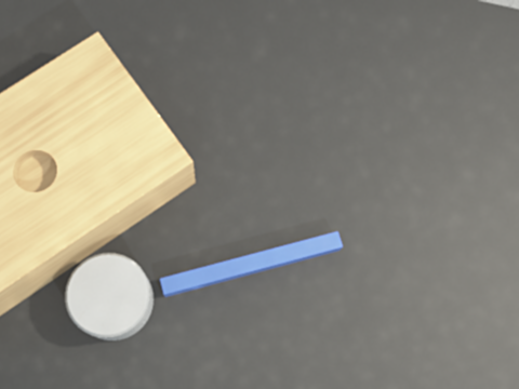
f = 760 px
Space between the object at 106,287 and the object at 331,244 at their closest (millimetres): 6
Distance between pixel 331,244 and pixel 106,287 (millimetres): 119
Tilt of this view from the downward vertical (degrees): 15
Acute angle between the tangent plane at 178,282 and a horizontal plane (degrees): 0
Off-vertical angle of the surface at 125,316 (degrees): 90
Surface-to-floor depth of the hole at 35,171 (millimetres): 9
